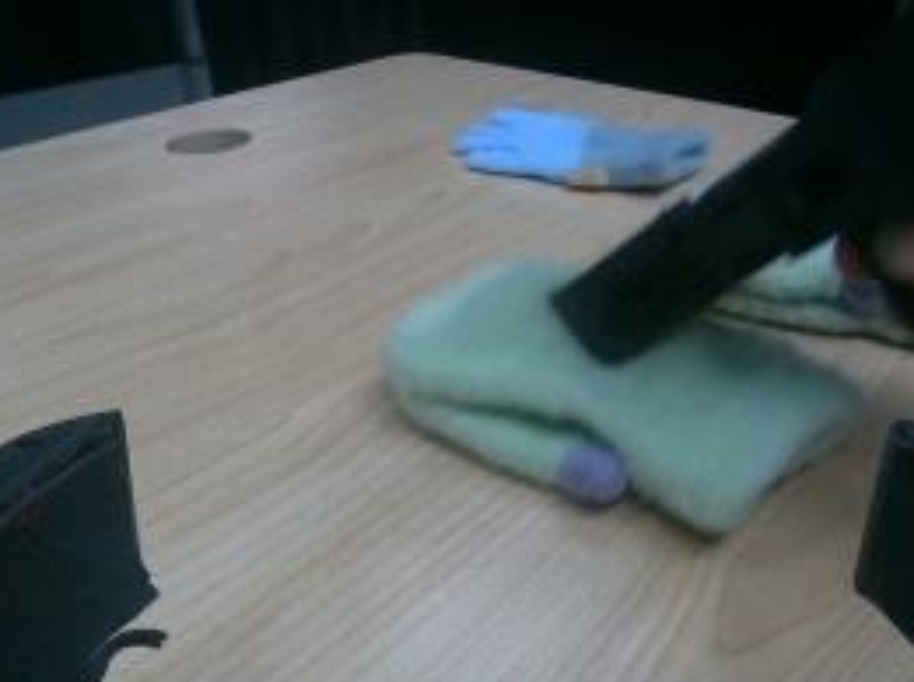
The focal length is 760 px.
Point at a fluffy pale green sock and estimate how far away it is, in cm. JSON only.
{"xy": [688, 428], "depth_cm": 18.0}
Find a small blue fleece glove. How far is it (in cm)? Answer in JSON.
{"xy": [583, 152], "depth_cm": 37.5}
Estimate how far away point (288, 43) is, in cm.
142.9
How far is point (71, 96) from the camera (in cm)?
147.9
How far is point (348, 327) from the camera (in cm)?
26.3
